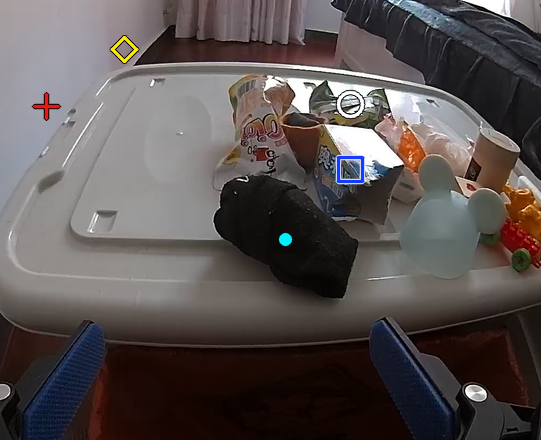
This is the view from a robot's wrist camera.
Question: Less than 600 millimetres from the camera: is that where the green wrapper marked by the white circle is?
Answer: Yes.

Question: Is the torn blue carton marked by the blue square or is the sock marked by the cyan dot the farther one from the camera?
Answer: torn blue carton

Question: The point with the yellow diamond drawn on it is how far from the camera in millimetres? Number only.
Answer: 1107

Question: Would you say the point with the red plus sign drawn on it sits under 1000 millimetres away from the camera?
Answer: Yes.

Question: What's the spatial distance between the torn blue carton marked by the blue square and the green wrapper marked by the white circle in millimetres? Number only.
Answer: 167

